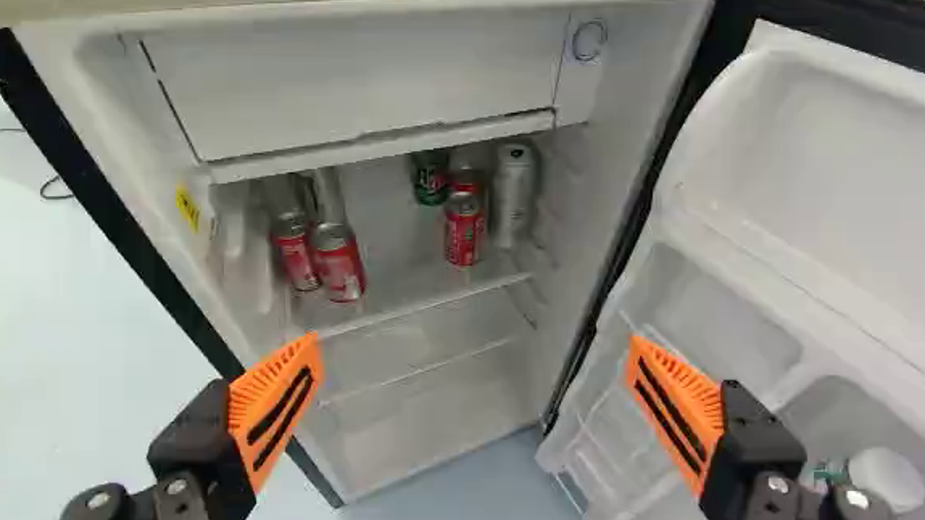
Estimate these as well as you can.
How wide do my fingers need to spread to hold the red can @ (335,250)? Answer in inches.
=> 2.2
